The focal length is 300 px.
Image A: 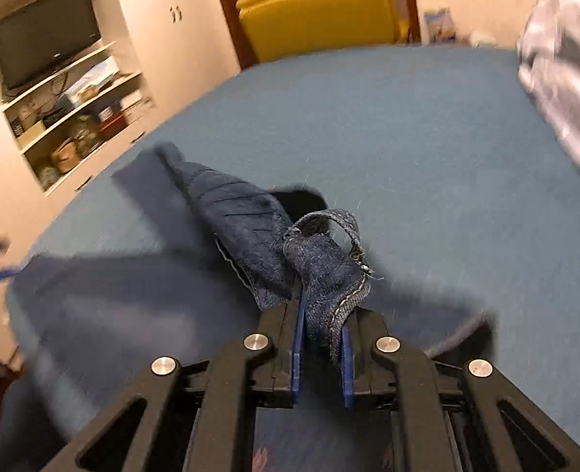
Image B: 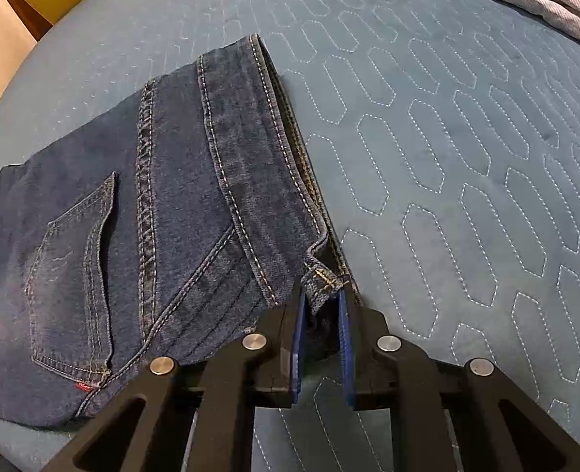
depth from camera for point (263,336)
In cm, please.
9
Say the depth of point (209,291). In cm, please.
16
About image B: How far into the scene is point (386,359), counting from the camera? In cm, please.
7
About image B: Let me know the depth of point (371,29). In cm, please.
22
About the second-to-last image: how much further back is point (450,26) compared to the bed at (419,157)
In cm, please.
107
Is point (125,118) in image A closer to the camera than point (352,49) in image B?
No.
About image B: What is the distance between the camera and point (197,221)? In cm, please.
17
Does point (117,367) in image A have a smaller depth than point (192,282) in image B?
No.
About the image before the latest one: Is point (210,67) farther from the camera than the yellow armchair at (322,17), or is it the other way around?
point (210,67)
